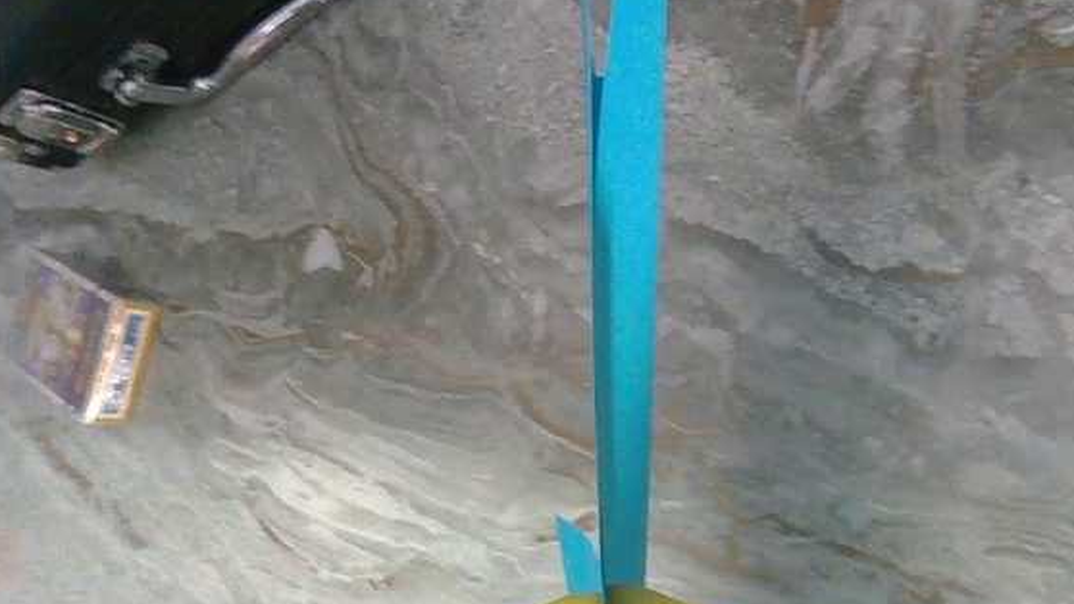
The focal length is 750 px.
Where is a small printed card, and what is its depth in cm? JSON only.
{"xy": [83, 339], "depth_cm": 33.9}
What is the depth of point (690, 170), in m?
0.22
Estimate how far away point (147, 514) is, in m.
0.34
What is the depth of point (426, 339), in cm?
26.6
